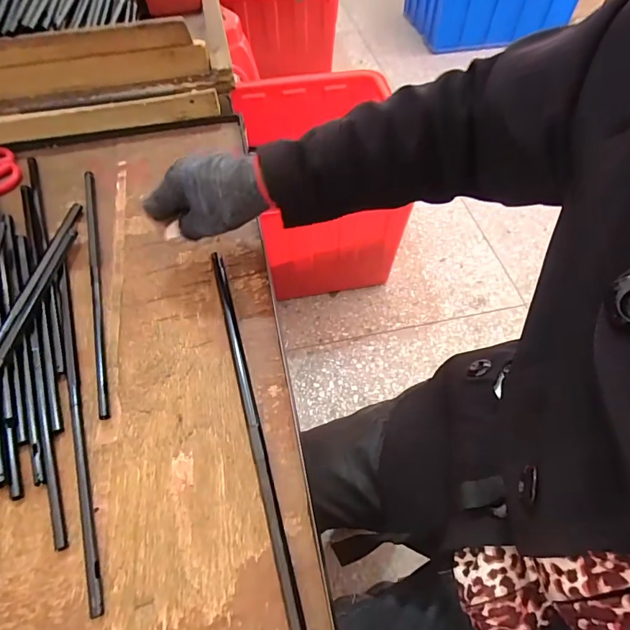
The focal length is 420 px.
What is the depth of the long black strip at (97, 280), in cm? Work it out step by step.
Endpoints: (88, 171), (105, 419)
Physical size ≈ 26.6 cm
Size in pixels = √((105 − 88)² + (419 − 171)²) = 249 px
Depth = focal length × physical size ÷ size in pixels = 420 × 26.6 ÷ 249 = 44.9 cm
